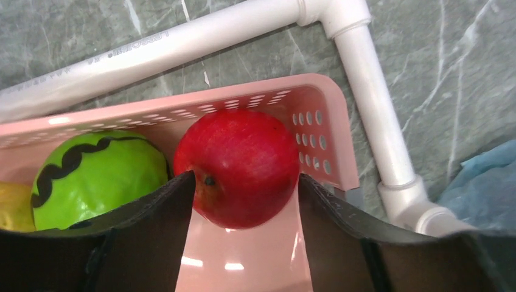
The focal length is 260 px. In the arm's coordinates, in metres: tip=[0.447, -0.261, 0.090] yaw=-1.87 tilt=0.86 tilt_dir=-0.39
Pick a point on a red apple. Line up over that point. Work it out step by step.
Red apple: pixel (237, 147)
Going straight down, the gripper lands at: (246, 178)
Error right in the image ≈ -0.005 m
Error up in the image ≈ 0.017 m
Image right, in the arm's axes = (cos(yaw), sin(yaw)) = (cos(-1.87), sin(-1.87)) = (-0.295, -0.956)
Image up, in the arm's axes = (-sin(yaw), cos(yaw)) = (0.956, -0.295)
Move = error right × image right + error up × image up = -0.005 × (-0.295, -0.956) + 0.017 × (0.956, -0.295) = (0.018, 0.000) m
Target = tip + move = (0.447, -0.261) + (0.018, 0.000) = (0.465, -0.261) m
Length of the move = √(0.018² + 0.000²) = 0.018 m
Lined up to begin with (within 0.02 m)? 0.018 < 0.02, so yes
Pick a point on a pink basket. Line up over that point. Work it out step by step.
Pink basket: pixel (251, 260)
Going straight down, the gripper lands at: (246, 178)
Error right in the image ≈ 0.010 m
Error up in the image ≈ -0.082 m
Image right, in the arm's axes = (cos(yaw), sin(yaw)) = (cos(-1.87), sin(-1.87)) = (-0.295, -0.956)
Image up, in the arm's axes = (-sin(yaw), cos(yaw)) = (0.956, -0.295)
Move = error right × image right + error up × image up = 0.010 × (-0.295, -0.956) + (-0.082) × (0.956, -0.295) = (-0.081, 0.015) m
Target = tip + move = (0.447, -0.261) + (-0.081, 0.015) = (0.366, -0.246) m
Length of the move = √((-0.081)² + 0.015²) = 0.082 m
Lined up to begin with (within 0.02 m)? 0.082 ≥ 0.02, so no
